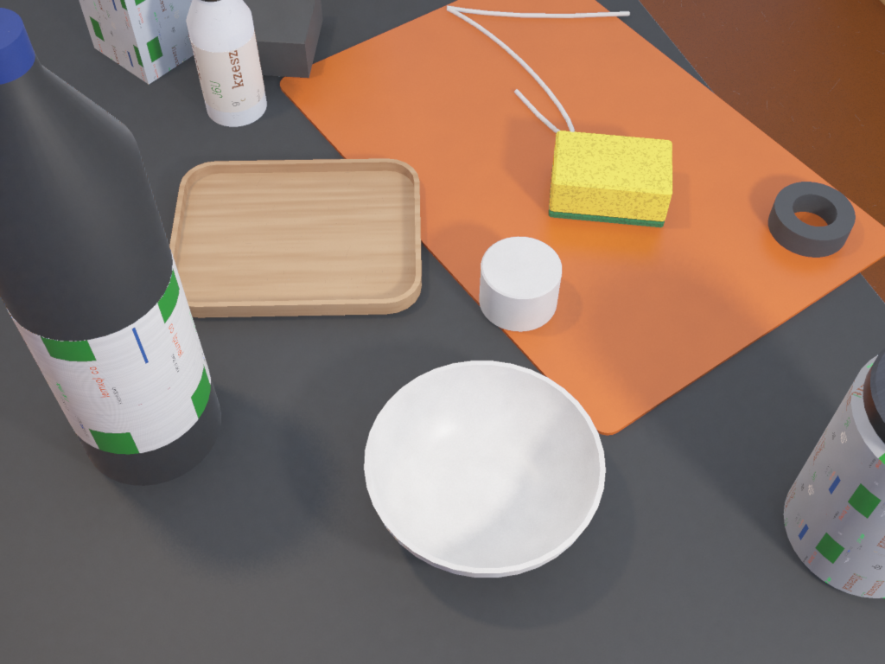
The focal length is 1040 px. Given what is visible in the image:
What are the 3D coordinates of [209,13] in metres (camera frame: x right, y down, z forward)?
(-0.170, -0.232, 0.760)

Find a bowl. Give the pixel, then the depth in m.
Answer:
[484,469], 0.653 m

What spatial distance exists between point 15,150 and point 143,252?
83 mm

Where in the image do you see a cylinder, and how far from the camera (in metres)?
(519,284), 0.692 metres

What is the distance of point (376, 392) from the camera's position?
69.0cm

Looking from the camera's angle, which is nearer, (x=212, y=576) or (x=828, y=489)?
(x=828, y=489)

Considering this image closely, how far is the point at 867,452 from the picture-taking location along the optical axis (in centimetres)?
51.8

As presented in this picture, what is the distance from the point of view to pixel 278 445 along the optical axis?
66.6 centimetres

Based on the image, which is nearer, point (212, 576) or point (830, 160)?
point (212, 576)

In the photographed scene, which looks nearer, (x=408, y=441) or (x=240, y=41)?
(x=408, y=441)

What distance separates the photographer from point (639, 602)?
1.990ft

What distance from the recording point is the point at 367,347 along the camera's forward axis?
2.335ft

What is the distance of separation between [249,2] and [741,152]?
1.386ft

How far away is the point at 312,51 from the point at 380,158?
0.132 meters

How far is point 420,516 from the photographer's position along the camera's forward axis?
63.0 cm

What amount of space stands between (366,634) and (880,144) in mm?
1809

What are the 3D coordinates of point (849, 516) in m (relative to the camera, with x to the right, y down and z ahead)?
(0.217, 0.098, 0.554)

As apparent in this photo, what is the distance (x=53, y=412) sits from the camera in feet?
2.231

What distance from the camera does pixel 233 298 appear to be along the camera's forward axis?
2.390 feet
